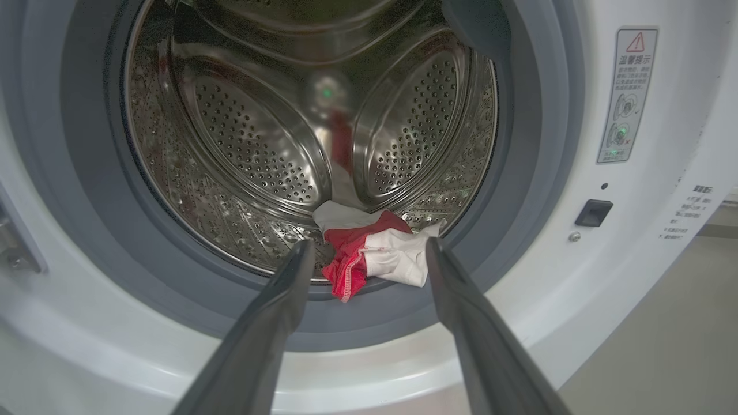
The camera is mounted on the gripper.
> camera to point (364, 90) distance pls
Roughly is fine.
about 47cm
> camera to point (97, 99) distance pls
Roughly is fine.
about 16cm
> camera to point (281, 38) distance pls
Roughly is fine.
about 42cm
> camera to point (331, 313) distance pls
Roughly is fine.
about 27cm
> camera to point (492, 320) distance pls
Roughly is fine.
about 7cm
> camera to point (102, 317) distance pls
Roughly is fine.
about 20cm
